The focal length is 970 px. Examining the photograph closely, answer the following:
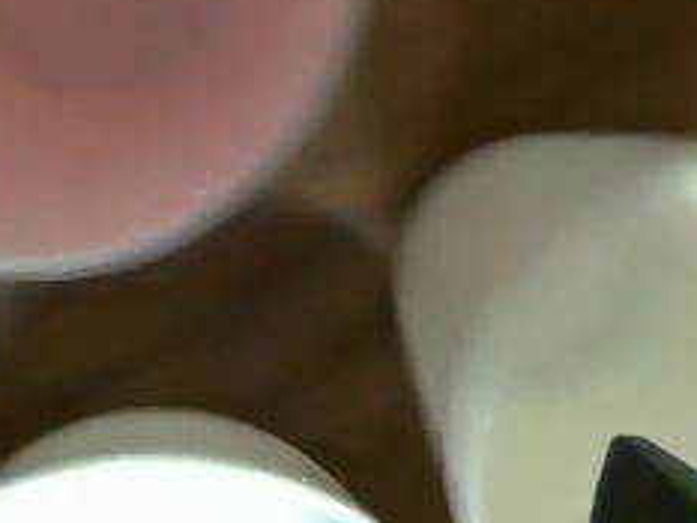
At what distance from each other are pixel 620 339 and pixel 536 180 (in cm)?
4.5

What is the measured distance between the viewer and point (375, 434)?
212mm

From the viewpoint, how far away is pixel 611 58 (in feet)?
0.65

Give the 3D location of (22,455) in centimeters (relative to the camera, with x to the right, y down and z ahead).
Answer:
(-6.7, 4.0, 19.6)

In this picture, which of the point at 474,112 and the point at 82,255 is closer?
the point at 82,255

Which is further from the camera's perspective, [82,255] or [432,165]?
[432,165]

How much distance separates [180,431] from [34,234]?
0.299 ft

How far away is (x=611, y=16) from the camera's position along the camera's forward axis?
7.74 inches

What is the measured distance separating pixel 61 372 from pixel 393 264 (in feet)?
0.23

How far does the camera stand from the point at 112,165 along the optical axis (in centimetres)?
11.5

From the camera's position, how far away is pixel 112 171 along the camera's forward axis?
11.4 centimetres

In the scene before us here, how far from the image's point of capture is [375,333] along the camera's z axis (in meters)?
0.21

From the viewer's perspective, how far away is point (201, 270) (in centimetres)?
19.7

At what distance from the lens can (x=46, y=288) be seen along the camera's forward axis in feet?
0.63

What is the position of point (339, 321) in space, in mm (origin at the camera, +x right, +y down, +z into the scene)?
(-3, 12, 204)

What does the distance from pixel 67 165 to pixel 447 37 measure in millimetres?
98

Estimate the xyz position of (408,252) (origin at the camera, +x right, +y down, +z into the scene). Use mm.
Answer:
(11, -2, 201)

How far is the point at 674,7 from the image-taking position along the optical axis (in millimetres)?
198

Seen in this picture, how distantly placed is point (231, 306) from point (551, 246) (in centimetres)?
9.1

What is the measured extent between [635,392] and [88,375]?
0.11 m
